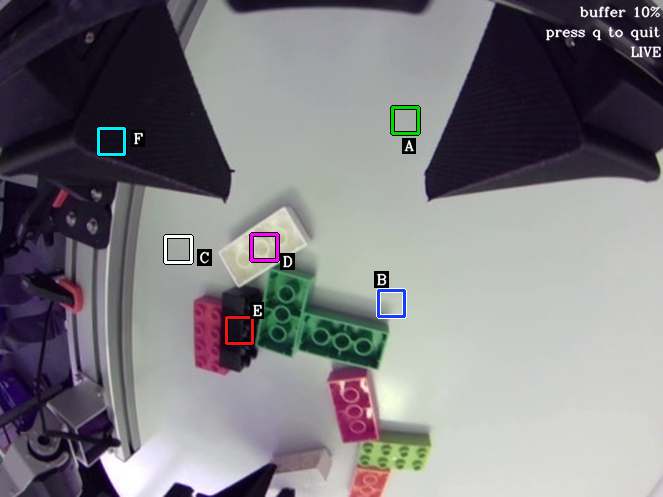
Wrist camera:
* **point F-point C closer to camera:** Point F.
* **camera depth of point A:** 222 mm.
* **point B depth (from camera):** 235 mm.
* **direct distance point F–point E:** 191 mm.
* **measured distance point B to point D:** 104 mm.
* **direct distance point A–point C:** 219 mm.
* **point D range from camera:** 226 mm.
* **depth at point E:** 222 mm.
